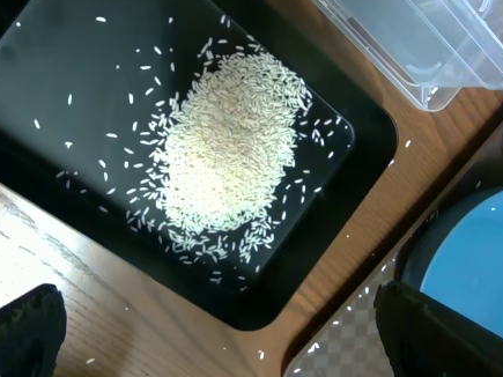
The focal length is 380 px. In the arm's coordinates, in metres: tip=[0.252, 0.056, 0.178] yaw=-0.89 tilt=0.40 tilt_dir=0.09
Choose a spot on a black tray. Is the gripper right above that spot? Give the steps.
Black tray: at (23, 51)
Where the gripper would land: (158, 185)
Offset right in the picture ≈ -0.086 m
Offset up in the picture ≈ 0.092 m
Picture right, in the arm's axes = (cos(yaw), sin(yaw)) = (cos(-0.89), sin(-0.89)) = (0.629, -0.777)
Picture up, in the arm's axes = (-sin(yaw), cos(yaw)) = (0.777, 0.629)
Move = offset right · picture right + offset up · picture up = -0.086 · (0.629, -0.777) + 0.092 · (0.777, 0.629) = (0.017, 0.125) m
Target = tip + move = (0.252, 0.056) + (0.017, 0.125) = (0.269, 0.181) m
Length of the move = √(0.017² + 0.125²) = 0.126 m
Lined up (within 0.02 m)? 0.126 ≥ 0.02, so no
